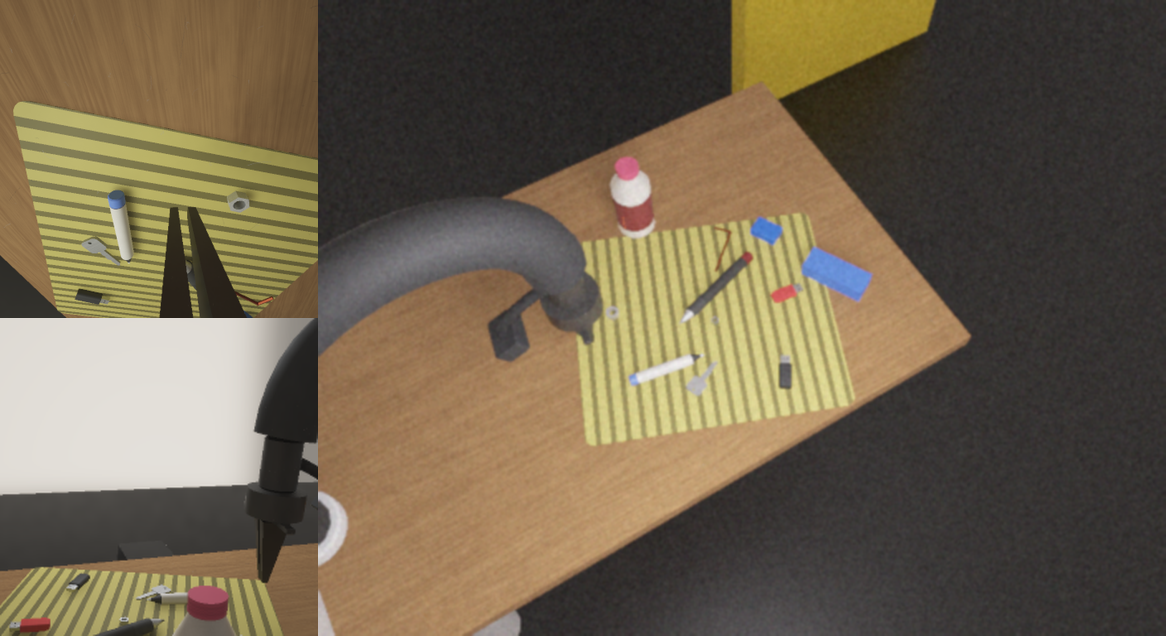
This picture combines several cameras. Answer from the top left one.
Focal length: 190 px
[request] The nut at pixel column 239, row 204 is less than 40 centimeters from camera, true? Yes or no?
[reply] yes
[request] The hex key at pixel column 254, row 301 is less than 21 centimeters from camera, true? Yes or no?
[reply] no
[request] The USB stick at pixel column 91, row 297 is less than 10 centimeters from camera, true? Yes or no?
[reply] no
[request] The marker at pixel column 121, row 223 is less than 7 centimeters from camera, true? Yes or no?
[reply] no
